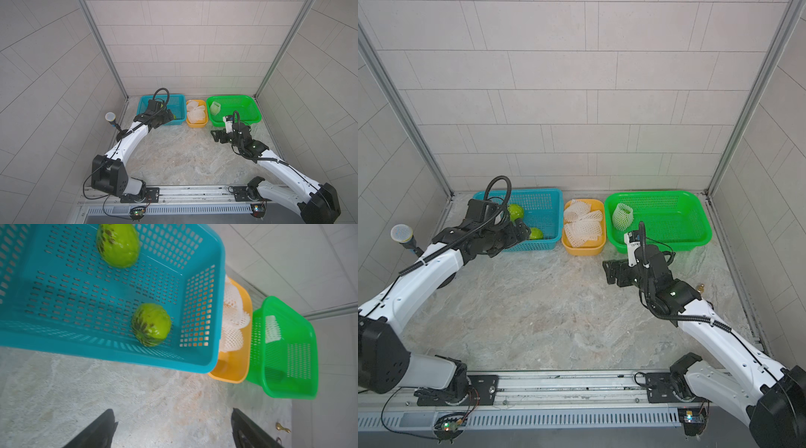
The sideways correction needed to align the end effector with the blue basket at (217, 301) is 8.3 centimeters to the right.
The approach-axis offset between the TCP and the blue basket at (217, 301) is 18.3 centimeters.
Aligning the fingers with the blue basket at (217, 301), as seen in the wrist camera, takes a vertical move of 4.4 centimeters up.
